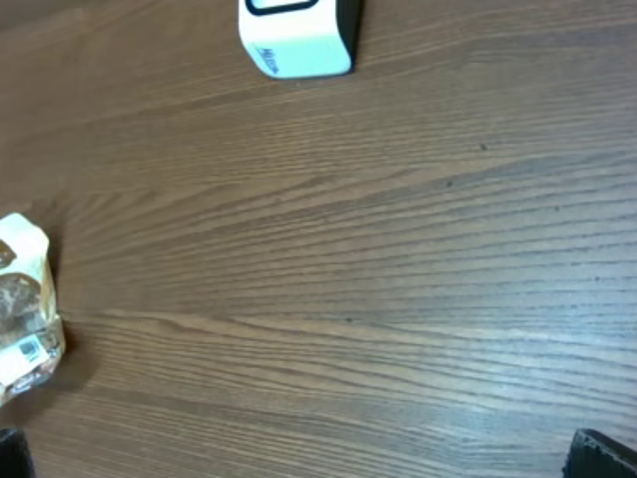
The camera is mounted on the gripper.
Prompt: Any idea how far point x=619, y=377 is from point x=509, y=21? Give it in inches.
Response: Looks like 10.4 inches.

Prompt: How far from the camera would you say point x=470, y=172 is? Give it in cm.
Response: It's 40.5 centimeters away.

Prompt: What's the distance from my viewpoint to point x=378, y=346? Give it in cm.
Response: I'd estimate 40.2 centimeters.

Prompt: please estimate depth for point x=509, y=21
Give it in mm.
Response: 422 millimeters or so.

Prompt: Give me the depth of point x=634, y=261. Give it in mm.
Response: 347 millimeters, roughly.

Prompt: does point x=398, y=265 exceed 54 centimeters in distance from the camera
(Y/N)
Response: N.

